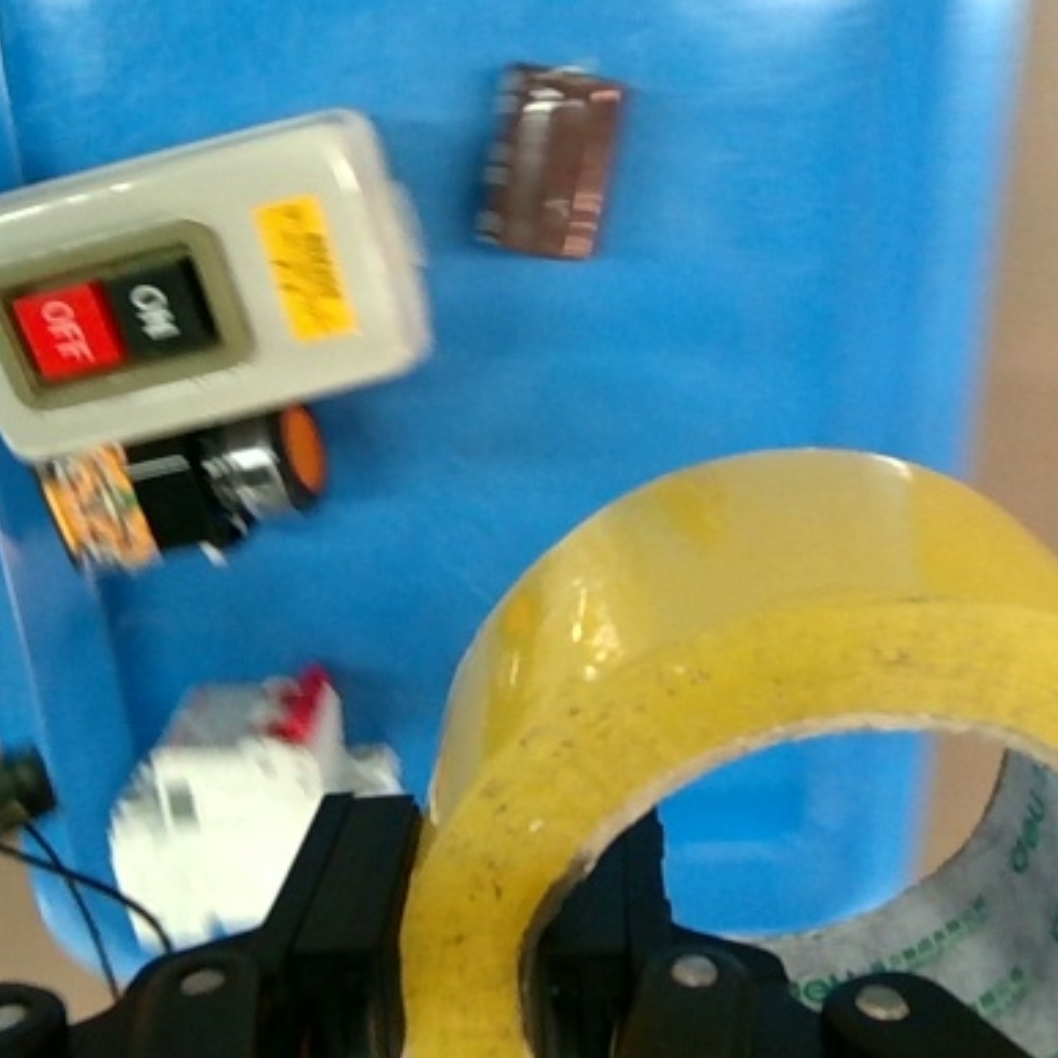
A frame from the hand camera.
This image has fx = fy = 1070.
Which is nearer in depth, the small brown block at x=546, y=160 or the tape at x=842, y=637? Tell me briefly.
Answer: the tape
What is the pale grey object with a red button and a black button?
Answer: It is an on/off push-button switch.
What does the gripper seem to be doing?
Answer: Picking up or moving a roll of tape
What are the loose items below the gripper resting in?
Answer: A blue plastic tray
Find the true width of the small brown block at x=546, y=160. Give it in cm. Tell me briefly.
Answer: The small brown block at x=546, y=160: about 2.8 centimetres.
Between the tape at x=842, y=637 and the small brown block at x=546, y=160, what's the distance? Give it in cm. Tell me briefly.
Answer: Around 16.9 centimetres, point to point.
